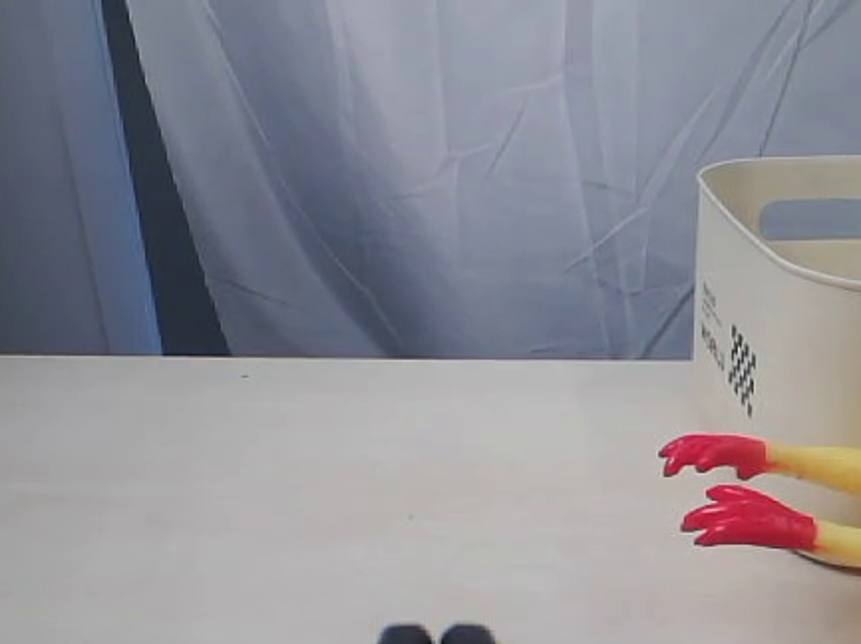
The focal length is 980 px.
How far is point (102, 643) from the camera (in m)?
0.432
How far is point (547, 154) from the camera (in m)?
0.791
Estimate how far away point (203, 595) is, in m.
0.460
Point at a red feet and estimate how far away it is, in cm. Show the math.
Location: (742, 515)
Edges: (749, 543), (751, 490)
Size in the image = sqrt((751 - 749)^2 + (543 - 490)^2) = 53 px
True size: about 2.0 cm
Depth = focal length * true size / size in the image = 980 * 2.0 / 53 = 37.0 cm
